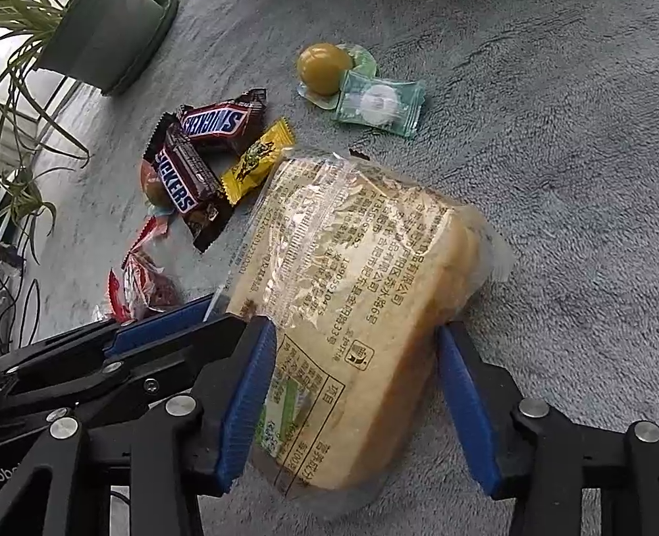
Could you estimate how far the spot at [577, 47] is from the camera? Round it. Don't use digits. five inches
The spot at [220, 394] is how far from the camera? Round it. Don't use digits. three inches
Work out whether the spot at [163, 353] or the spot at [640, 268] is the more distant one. the spot at [163, 353]
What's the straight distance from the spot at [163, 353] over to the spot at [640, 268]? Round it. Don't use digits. six inches
